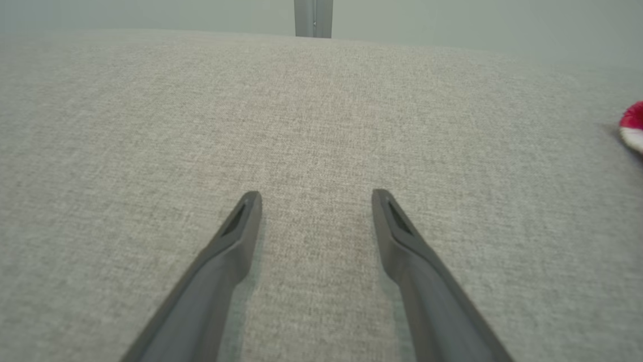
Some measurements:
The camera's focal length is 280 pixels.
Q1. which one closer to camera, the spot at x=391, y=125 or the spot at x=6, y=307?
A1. the spot at x=6, y=307

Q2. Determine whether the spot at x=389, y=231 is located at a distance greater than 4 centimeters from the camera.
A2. yes

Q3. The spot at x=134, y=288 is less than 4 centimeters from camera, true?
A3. no

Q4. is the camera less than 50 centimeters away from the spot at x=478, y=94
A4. yes

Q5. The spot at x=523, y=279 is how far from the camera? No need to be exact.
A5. 10 centimeters

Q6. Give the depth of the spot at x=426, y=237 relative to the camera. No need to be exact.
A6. 11 centimeters

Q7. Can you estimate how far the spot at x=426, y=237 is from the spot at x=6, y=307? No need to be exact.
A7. 15 centimeters

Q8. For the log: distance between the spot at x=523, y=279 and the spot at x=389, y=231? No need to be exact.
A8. 5 centimeters

